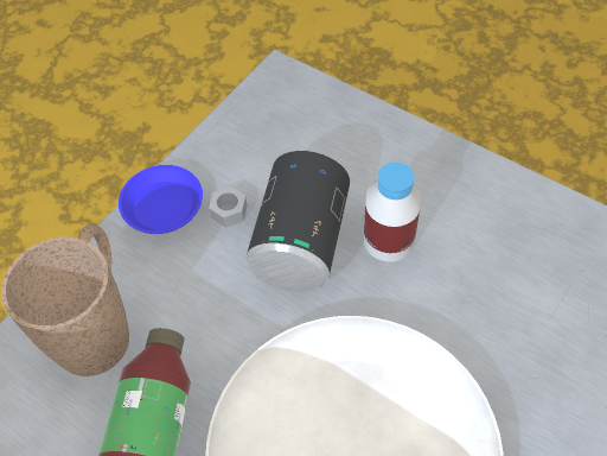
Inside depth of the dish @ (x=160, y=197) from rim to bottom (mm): 12
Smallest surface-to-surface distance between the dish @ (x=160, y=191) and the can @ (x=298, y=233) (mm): 65
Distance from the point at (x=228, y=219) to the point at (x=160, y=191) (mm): 81
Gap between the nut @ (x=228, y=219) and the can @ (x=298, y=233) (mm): 26
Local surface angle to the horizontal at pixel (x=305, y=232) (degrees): 21
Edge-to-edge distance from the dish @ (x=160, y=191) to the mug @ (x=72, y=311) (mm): 45
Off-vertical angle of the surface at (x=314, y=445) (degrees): 90
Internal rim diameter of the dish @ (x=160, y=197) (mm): 76
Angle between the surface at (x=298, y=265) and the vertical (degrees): 0
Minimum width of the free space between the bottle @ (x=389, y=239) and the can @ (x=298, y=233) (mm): 19
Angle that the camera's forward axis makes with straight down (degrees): 34
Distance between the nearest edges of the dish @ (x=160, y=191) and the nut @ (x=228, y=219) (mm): 8
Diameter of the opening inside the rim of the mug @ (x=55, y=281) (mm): 74
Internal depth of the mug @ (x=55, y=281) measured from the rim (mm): 101
